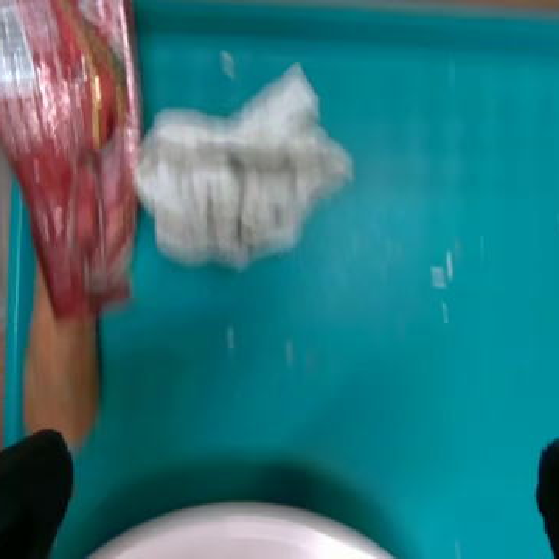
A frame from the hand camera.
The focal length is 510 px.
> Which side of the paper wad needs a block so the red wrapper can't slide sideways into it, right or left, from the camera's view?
Left
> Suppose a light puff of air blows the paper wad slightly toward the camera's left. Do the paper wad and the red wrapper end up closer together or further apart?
Closer together
